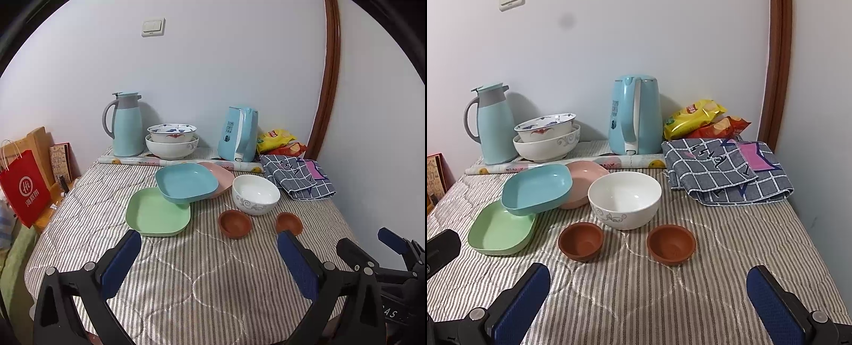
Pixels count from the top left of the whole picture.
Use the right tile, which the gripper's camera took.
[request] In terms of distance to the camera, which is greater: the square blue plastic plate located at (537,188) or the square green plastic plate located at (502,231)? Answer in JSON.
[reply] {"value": "square blue plastic plate"}
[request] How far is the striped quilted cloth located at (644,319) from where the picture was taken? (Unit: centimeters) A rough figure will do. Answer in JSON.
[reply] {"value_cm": 25}
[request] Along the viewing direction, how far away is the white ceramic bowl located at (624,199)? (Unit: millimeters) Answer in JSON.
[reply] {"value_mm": 427}
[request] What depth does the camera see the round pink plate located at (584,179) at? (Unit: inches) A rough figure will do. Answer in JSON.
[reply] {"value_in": 21}
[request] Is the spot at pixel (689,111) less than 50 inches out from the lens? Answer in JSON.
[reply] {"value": true}
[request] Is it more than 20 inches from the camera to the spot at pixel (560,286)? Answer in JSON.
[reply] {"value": false}
